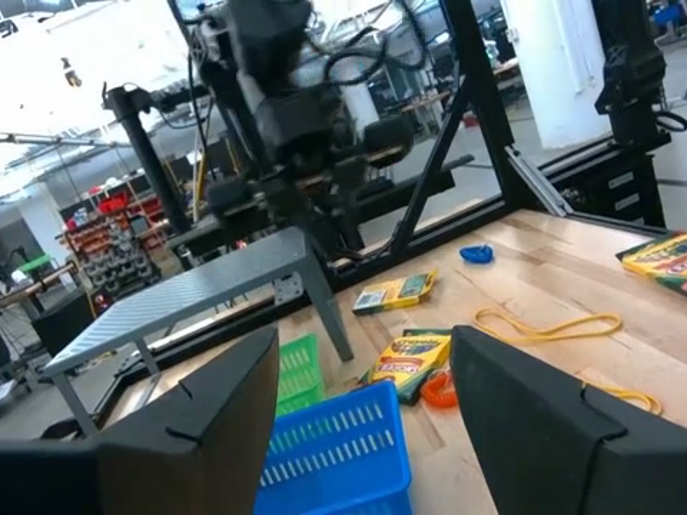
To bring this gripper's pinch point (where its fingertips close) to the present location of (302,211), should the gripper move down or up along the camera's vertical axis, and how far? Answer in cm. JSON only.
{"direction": "up", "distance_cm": 6.0}

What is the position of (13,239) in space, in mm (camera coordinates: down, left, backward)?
(-165, 3025, -4100)

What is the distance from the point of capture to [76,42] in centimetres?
391.6

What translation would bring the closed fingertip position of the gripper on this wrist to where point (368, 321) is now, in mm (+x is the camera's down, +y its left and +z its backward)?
(64, -26, -505)

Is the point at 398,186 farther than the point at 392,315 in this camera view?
Yes

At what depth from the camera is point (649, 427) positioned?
0.206 ft

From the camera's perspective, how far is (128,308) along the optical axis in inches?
24.73

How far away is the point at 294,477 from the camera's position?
374 millimetres

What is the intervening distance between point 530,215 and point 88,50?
4444 millimetres

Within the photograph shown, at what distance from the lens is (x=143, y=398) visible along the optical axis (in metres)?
0.67

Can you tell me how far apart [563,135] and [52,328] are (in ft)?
14.46

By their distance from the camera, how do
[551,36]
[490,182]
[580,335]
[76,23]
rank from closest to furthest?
[580,335] < [490,182] < [551,36] < [76,23]

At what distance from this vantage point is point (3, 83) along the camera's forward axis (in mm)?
3852

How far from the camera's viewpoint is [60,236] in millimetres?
4165

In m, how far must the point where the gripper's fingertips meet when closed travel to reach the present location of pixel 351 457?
0.29

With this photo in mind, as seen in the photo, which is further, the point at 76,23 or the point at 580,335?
the point at 76,23

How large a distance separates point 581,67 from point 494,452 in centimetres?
407.3

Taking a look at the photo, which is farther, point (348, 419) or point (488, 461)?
point (348, 419)

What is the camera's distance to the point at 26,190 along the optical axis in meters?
4.09

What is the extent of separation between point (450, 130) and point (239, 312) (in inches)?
18.35

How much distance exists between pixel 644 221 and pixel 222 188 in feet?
2.48

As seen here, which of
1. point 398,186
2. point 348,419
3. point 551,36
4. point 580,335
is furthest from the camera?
point 551,36

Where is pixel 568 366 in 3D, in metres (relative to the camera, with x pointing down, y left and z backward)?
(0.089, -0.183, -0.381)

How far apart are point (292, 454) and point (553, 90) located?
3.95 metres

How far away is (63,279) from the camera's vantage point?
4200 millimetres

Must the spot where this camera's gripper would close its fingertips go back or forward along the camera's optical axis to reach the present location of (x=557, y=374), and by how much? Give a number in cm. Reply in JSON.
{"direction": "back", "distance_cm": 2.9}

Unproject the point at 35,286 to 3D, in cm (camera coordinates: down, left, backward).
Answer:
(25.2, 265.8, -386.1)
